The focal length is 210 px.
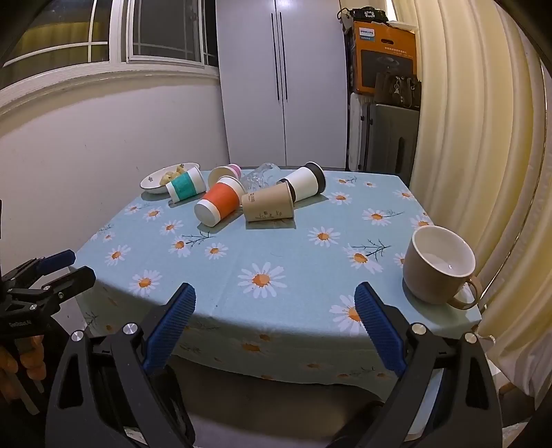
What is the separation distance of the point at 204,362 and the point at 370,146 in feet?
4.265

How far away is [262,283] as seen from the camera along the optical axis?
27.8 centimetres

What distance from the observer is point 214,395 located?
45.3 centimetres

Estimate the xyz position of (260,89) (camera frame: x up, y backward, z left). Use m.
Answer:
(1.094, -1.402, 0.097)

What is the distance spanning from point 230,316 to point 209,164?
149.7 cm

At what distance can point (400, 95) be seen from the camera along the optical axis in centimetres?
85.6

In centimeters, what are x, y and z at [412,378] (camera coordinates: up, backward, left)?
(-4.7, -4.3, -4.4)

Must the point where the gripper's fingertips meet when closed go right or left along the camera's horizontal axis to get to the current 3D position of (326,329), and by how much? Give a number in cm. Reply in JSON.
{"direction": "right", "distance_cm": 5.8}

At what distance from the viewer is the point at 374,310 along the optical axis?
86 mm

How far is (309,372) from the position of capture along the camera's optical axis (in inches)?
11.52

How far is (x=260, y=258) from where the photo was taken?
319 mm

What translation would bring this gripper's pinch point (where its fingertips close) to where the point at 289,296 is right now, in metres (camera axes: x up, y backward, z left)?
(-0.048, -0.127, -0.020)

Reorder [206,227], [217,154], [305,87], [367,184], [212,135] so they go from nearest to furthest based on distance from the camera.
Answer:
[206,227] → [367,184] → [305,87] → [212,135] → [217,154]

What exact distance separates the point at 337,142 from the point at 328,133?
104 millimetres

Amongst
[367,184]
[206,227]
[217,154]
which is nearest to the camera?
[206,227]

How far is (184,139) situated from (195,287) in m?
1.191

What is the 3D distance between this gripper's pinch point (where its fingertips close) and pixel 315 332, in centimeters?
12.3

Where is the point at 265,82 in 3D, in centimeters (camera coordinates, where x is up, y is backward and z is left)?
(114.3, -136.0, 5.9)

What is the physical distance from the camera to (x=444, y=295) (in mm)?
184

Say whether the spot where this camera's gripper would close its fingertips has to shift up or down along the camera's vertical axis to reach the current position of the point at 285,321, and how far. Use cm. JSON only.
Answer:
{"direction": "down", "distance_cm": 6.9}

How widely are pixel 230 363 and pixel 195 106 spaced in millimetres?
1471

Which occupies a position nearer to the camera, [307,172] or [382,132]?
[307,172]

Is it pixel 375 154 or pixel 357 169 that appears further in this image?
pixel 357 169

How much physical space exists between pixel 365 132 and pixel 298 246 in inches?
45.62

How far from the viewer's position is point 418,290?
20.8 centimetres

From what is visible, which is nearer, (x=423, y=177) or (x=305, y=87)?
(x=423, y=177)

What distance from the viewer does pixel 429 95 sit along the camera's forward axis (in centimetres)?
74.4
